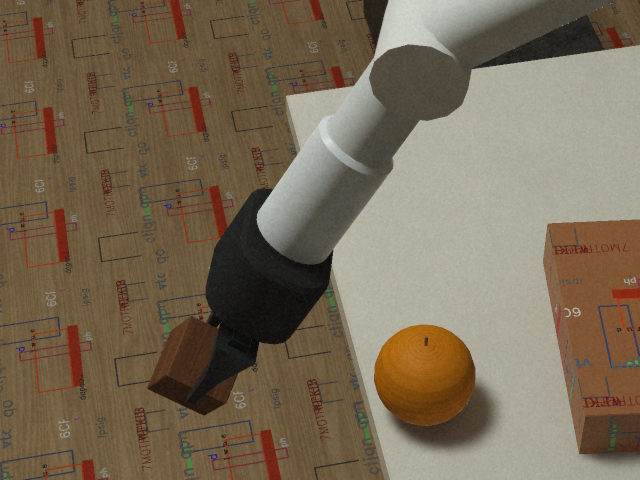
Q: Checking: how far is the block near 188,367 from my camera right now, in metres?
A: 0.97 m
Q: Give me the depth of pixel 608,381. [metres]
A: 1.26 m
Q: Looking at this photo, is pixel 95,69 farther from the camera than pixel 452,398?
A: yes
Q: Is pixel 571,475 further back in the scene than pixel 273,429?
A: no
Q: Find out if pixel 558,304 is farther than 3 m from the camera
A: no
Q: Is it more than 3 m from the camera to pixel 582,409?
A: no
